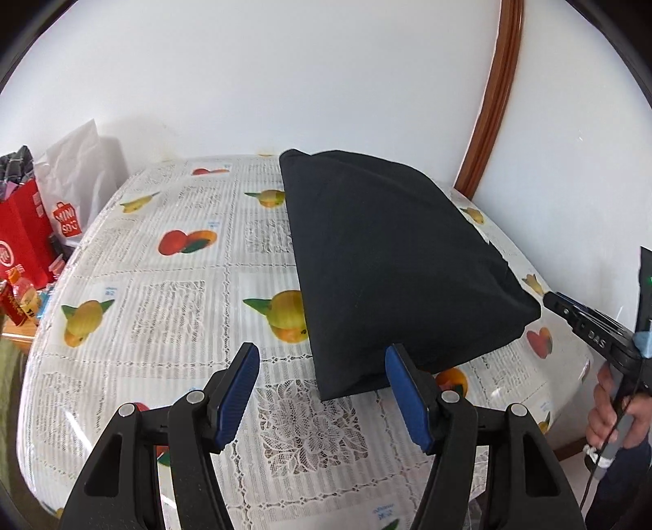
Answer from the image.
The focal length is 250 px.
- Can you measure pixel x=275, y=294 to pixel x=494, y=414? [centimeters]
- 22.7 cm.
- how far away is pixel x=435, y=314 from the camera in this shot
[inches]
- 8.0 in.
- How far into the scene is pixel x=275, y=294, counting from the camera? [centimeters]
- 26.0 cm.
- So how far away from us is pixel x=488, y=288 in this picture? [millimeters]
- 220 mm.
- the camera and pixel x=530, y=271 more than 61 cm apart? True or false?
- False.
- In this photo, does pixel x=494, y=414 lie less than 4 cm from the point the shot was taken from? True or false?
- False.
